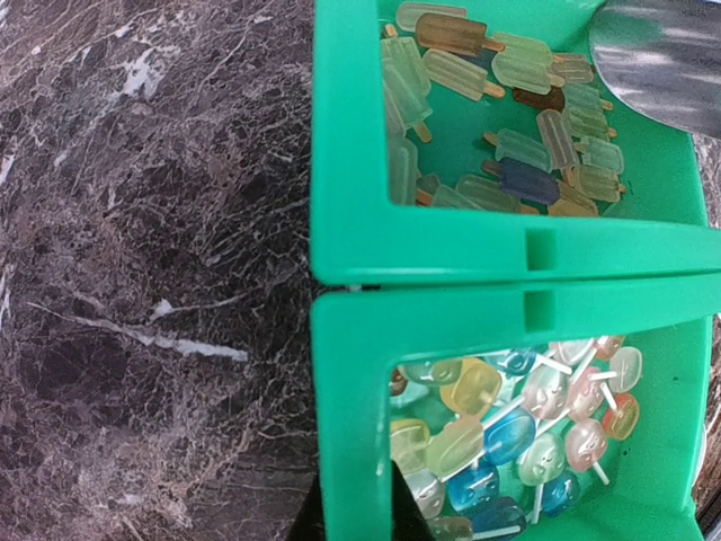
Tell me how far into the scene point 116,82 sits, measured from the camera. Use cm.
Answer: roughly 14.9 centimeters
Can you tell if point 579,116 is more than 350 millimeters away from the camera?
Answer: no
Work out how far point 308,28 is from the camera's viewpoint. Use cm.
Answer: roughly 15.9 centimeters
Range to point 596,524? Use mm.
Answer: roughly 124 millimeters
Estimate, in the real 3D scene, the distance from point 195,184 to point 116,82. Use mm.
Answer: roughly 73 millimeters
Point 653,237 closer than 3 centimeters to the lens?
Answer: no
